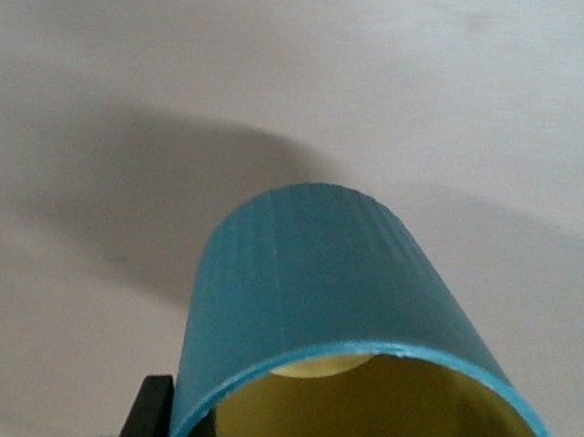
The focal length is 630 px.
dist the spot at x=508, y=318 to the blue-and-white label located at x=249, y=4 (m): not in view
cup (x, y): x=334, y=274
